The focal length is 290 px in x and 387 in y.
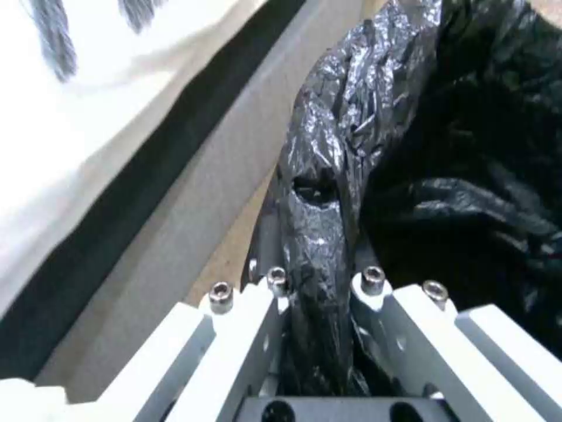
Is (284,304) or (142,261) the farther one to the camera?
(142,261)

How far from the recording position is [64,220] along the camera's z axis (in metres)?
0.234

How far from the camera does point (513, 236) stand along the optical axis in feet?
0.587

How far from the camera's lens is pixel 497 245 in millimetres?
184

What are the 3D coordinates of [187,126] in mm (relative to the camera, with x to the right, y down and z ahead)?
(-121, -81, 374)

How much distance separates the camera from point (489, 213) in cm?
18.0

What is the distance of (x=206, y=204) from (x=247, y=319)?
0.374 meters

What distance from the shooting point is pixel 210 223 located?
46.4 centimetres

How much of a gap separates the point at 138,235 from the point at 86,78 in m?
0.158

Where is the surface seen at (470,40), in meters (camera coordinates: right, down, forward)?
(0.102, -0.068, 0.151)

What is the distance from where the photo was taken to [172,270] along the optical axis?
0.418 metres

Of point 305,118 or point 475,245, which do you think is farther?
point 475,245

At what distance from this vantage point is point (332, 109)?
11.9 centimetres

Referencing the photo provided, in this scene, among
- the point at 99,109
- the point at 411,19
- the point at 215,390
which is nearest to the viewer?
the point at 215,390

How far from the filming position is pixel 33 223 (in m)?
0.211

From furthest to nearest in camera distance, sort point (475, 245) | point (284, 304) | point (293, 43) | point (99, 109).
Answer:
point (293, 43) > point (99, 109) > point (475, 245) > point (284, 304)

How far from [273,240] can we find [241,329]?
4.0 cm

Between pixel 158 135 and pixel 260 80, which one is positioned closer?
pixel 158 135

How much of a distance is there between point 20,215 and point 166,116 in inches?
6.74

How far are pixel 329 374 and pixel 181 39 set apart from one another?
0.286m

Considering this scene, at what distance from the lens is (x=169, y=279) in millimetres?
415

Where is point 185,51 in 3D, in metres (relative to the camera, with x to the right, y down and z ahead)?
(-0.100, -0.127, 0.304)
